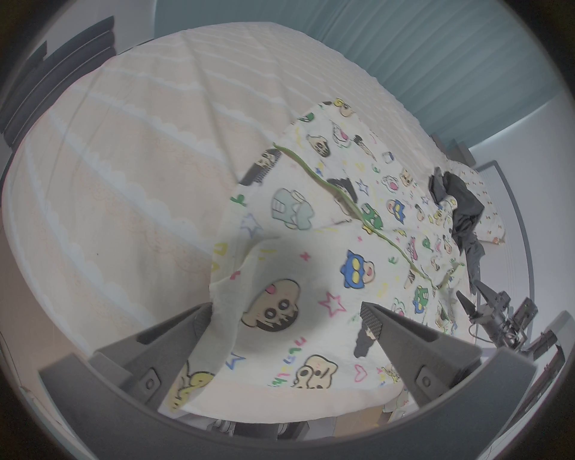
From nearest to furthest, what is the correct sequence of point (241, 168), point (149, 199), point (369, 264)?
point (149, 199), point (241, 168), point (369, 264)

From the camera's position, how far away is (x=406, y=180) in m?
0.29

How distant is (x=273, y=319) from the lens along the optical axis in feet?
0.36

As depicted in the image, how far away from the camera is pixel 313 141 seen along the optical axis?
0.19m

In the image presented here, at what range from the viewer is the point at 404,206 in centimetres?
25.3

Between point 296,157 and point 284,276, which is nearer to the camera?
point 284,276

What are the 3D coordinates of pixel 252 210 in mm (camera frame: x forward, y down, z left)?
(132, -17, 30)

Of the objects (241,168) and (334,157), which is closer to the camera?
(241,168)

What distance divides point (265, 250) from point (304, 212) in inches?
2.29

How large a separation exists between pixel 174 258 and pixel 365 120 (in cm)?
45.3

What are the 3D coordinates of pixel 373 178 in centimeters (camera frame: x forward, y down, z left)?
(23.5, -8.7, -14.8)

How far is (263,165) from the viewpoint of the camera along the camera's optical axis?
15.0 centimetres

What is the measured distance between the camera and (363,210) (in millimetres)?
196

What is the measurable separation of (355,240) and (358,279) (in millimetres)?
42

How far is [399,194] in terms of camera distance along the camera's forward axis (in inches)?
10.30

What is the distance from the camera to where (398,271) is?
182mm

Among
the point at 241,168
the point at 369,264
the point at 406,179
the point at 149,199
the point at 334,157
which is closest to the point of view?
the point at 149,199

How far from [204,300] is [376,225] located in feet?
0.71

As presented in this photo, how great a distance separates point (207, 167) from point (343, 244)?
155mm

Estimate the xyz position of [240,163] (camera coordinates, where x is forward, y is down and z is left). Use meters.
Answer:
(0.145, -0.067, 0.046)

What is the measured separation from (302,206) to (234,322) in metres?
0.12

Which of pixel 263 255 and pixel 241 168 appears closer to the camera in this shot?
pixel 263 255

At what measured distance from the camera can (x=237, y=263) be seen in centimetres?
11.5
